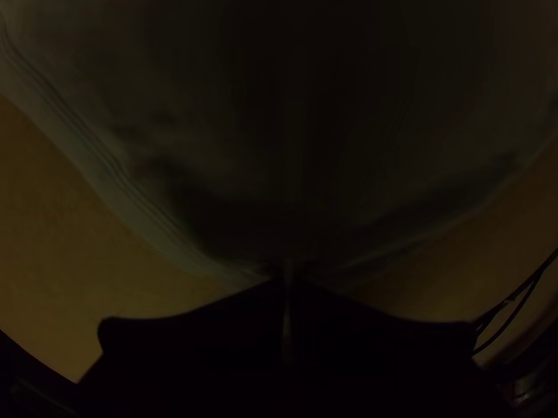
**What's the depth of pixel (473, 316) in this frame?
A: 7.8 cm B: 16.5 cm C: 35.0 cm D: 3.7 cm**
B

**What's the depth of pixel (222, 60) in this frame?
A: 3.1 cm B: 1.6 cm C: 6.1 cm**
C

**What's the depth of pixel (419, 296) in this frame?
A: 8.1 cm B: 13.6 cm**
B

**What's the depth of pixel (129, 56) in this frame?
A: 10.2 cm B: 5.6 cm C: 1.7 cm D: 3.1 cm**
B

